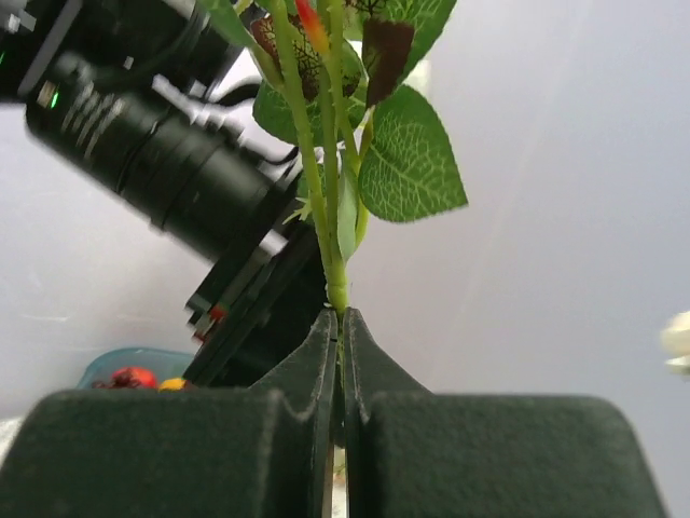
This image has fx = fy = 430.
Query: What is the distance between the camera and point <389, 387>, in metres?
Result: 0.080 metres.
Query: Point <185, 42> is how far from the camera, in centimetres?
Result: 17.7 centimetres.
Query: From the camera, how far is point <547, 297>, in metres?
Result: 0.572 metres.
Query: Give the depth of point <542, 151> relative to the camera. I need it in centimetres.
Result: 57.9 centimetres.
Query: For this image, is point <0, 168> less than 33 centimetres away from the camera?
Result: No.
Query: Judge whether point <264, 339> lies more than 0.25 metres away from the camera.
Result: No.
